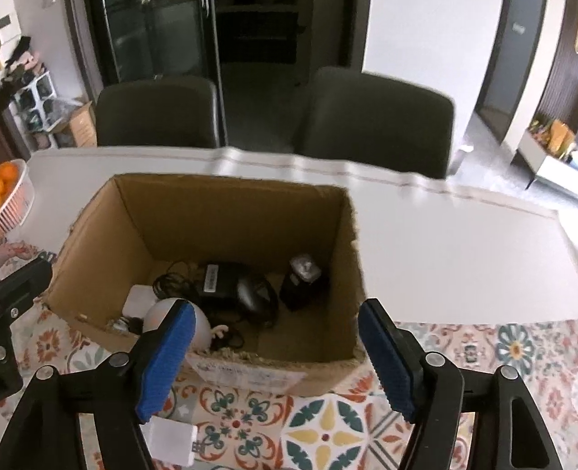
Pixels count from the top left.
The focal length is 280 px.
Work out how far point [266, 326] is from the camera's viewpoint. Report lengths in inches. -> Close to 11.6 in.
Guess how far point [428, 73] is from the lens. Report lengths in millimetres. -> That's 1011 mm.
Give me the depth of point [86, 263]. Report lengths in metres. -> 0.207 m, roughly.
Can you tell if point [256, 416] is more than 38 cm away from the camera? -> No.
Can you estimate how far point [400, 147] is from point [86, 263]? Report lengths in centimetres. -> Around 65.5 cm, point to point.
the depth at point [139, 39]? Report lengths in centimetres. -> Its depth is about 109.4 cm.
